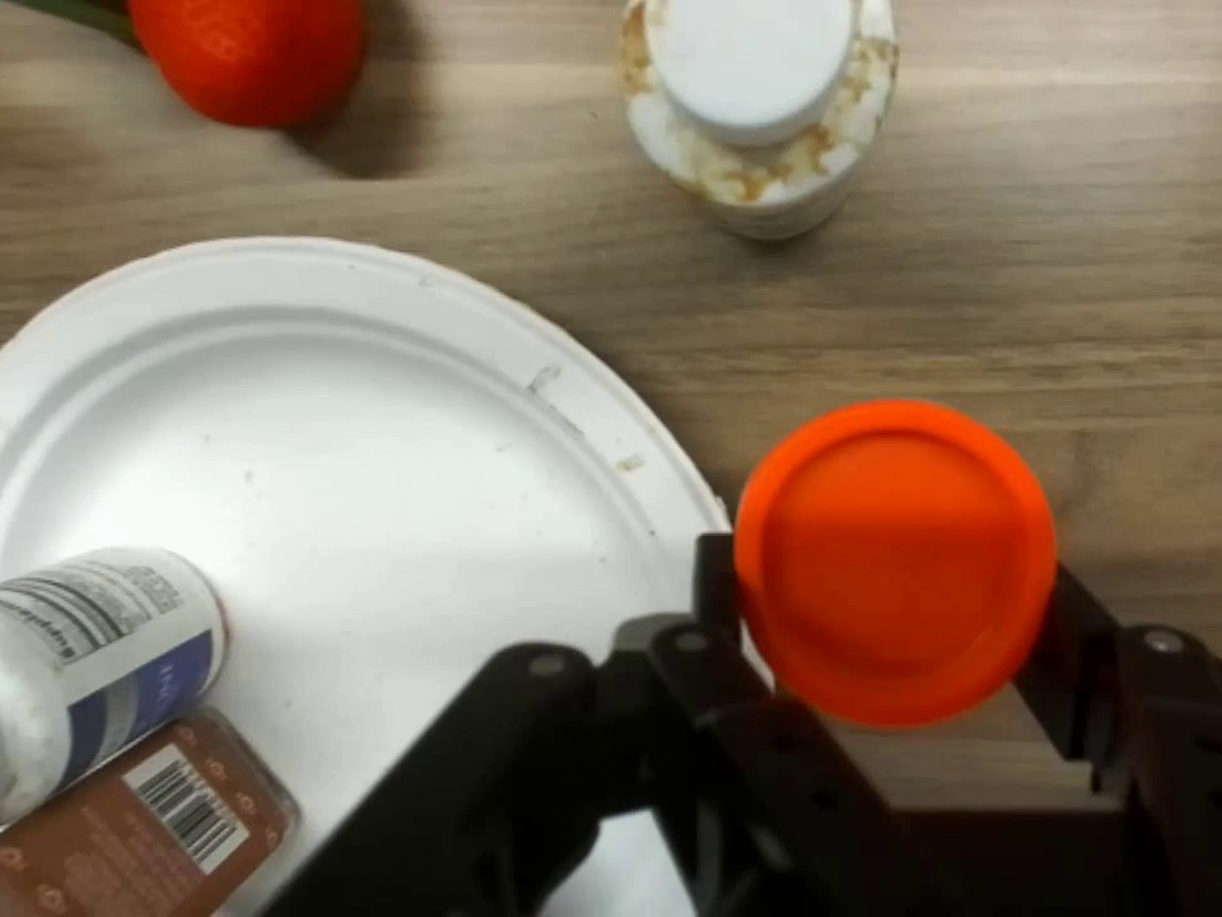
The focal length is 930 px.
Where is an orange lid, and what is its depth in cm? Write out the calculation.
Position in the image: (895, 562)
Edge pixels: (896, 400), (896, 727)
Size in the image = 727 - 400 = 327 px
Real size ~ 5.2 cm
Depth = focal length * real size / size in the image = 930 * 5.2 / 327 = 14.8 cm
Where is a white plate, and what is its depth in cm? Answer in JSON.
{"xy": [416, 473], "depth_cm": 22.9}
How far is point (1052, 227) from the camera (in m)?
0.207
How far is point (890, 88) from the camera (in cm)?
13.4
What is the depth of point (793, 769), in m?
0.092
